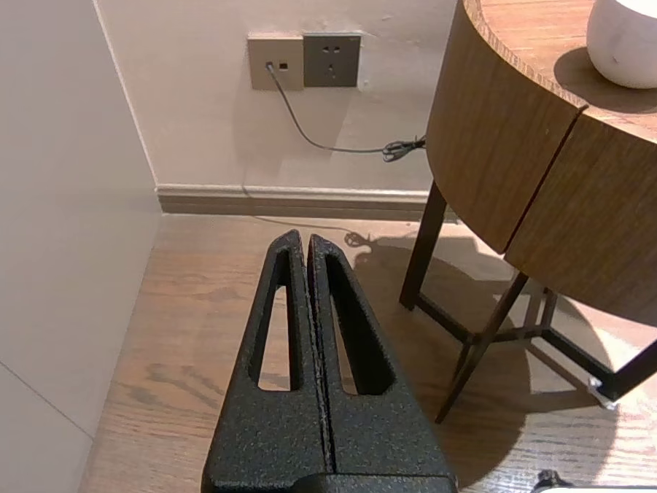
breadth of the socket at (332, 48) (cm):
8.3
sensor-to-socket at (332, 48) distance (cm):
71.0
